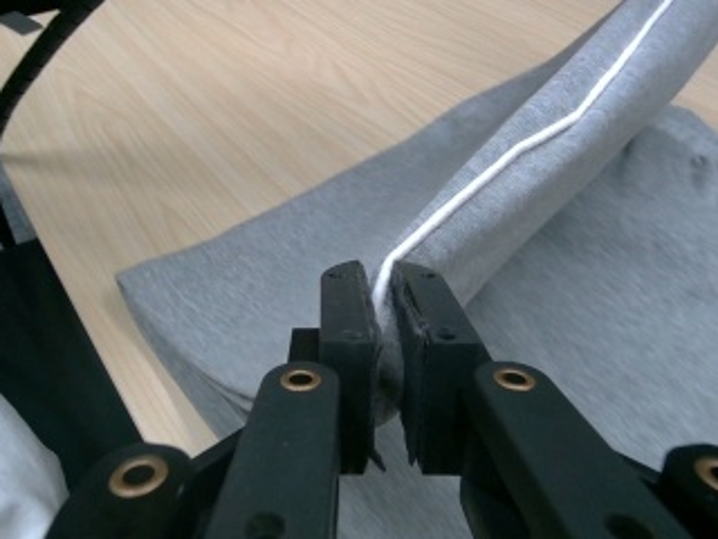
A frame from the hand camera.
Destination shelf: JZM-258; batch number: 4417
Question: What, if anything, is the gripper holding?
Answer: The gripper is pinching a piece of grey fabric that has a white strip along it.

Question: closer to camera: the desk at x=229, y=102 or the spot at pixel x=470, y=342?
Answer: spot at pixel x=470, y=342

Question: How far back from the lens is the spot at pixel x=227, y=257? Measure in cm. Number only.
Answer: 26.5

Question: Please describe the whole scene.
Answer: A black two-jaw gripper with brass-coloured rings at its joints is pinching grey fabric with a white strip along it, lifting part of it up. The rest of the fabric lies on a light wood-grain tabletop. Some dark and pale material can be seen past the table's edge at the lower left.

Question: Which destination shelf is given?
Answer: The destination shelf is JZM-258.

Question: Depth ordering question: the spot at pixel x=584, y=342 in front of the spot at pixel x=288, y=225 relative to the camera? (Y/N)
Answer: Y

